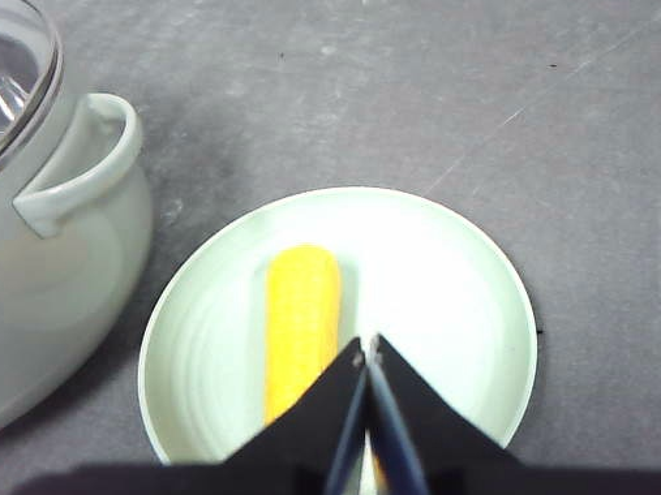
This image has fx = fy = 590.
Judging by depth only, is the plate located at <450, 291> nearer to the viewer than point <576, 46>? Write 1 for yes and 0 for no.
1

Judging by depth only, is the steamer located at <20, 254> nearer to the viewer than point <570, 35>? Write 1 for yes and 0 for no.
1

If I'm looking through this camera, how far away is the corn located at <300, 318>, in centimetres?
29.3 centimetres

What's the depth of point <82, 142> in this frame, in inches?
11.2 inches

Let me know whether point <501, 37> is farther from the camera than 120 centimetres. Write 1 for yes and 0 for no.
0

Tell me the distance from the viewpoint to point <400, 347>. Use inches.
12.5 inches

